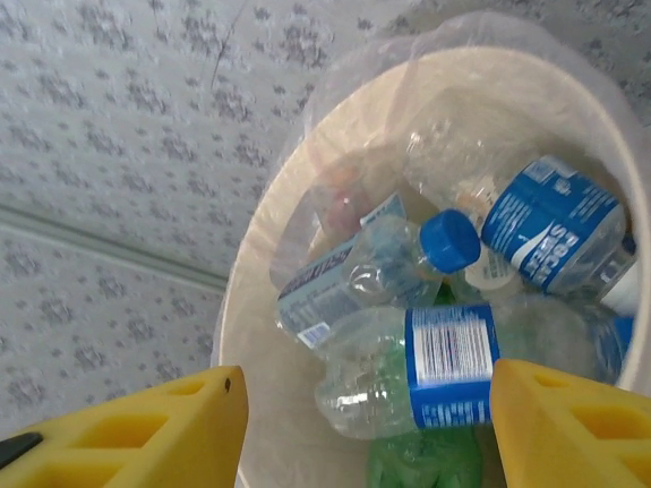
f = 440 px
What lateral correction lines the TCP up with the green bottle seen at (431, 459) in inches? right: 1.4 inches
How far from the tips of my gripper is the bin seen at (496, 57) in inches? 7.3 inches
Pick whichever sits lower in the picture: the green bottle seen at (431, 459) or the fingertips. the green bottle seen at (431, 459)
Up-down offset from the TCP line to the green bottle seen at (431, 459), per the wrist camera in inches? down: 5.4 inches
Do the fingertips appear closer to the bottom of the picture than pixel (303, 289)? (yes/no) yes
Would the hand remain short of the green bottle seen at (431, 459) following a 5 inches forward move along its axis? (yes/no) no
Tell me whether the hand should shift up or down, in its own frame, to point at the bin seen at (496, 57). up
